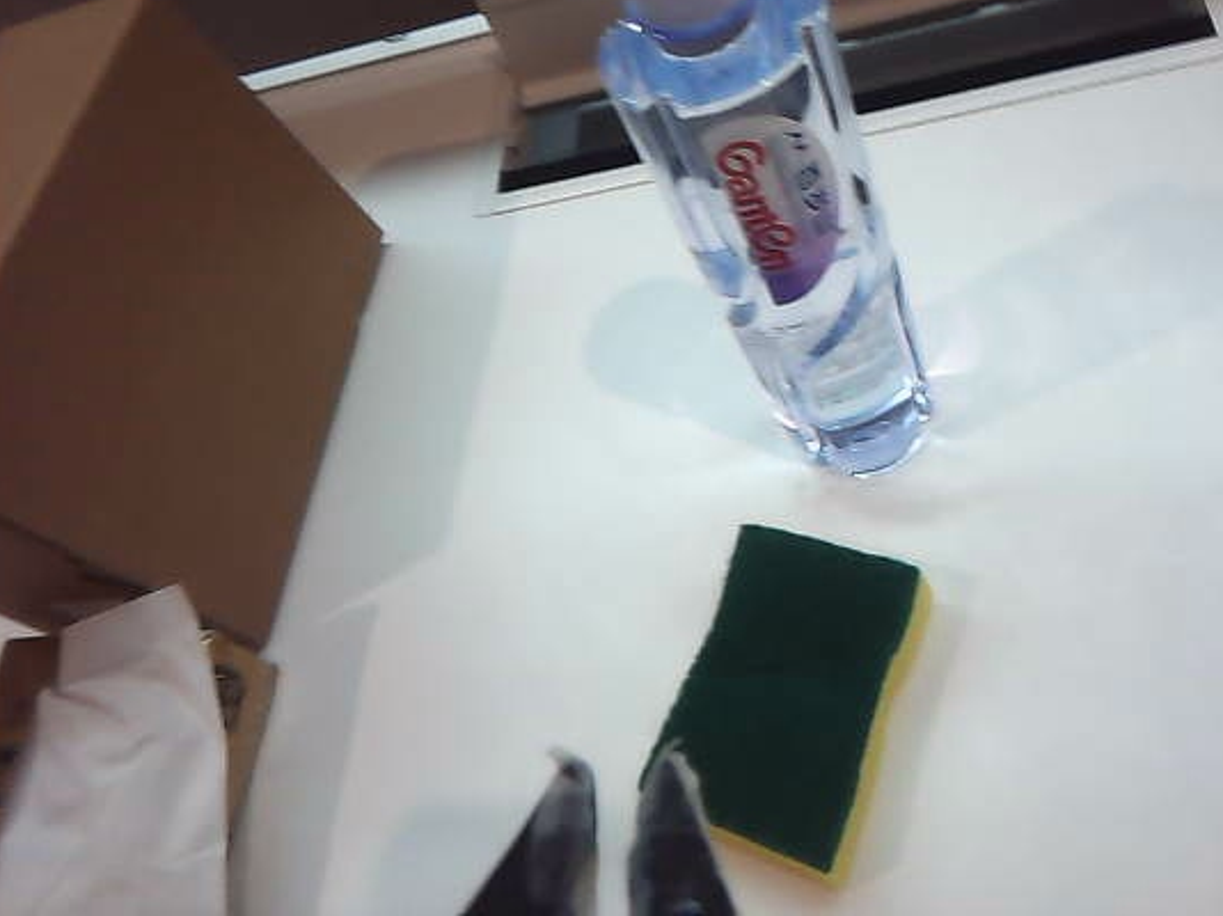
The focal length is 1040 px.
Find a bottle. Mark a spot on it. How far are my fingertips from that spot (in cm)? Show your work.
Where the fingertips would meet: pixel (625, 768), depth ≈ 9.6 cm
Bottle: pixel (768, 207), depth ≈ 28.7 cm
Ahead = object depth − fingertip depth = 28.7 − 9.6 = 19.1 cm
Right of the fingertips ≈ 2.1 cm
Down from the fingertips ≈ -8.0 cm
Straight-line distance = √(ahead² + right² + down²) = √(19.1² + 2.1² + (-8.0)²) = 20.8 cm
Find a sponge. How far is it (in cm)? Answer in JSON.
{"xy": [800, 699], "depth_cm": 35.2}
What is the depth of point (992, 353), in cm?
43.1
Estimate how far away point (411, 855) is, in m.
0.389
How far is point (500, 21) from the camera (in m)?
0.595
